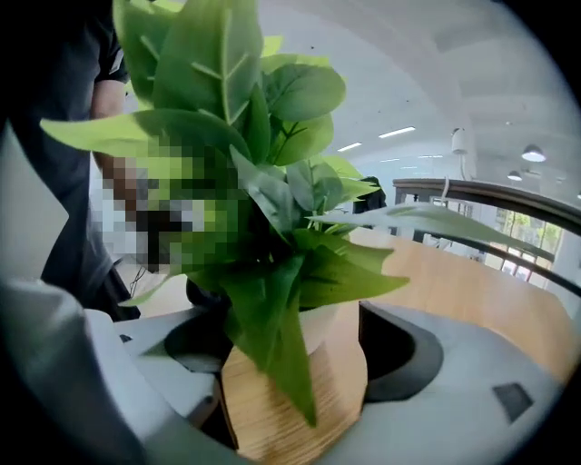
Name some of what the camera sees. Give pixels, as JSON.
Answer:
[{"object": "pot", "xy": [324, 330]}]

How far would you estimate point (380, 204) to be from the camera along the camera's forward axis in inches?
69.43

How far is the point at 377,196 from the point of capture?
5.664ft
